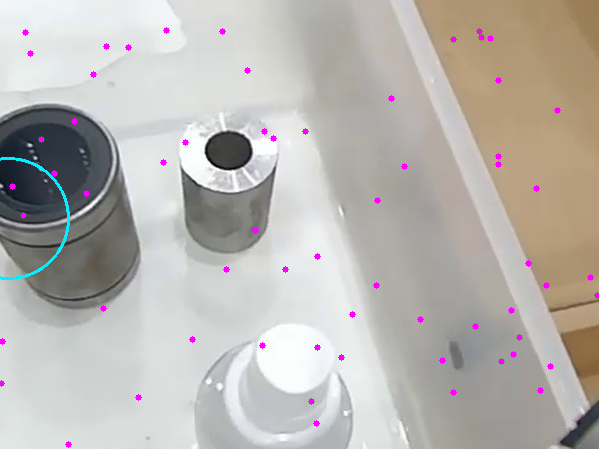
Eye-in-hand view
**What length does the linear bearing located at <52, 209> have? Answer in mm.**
79 millimeters

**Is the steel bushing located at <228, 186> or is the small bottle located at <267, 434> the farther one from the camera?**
The steel bushing

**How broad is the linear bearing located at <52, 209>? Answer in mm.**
48 millimeters

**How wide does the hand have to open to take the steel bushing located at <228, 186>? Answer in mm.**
35 millimeters

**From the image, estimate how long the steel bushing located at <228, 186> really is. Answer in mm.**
56 millimeters

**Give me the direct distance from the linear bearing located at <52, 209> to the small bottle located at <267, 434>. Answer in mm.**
115 millimeters

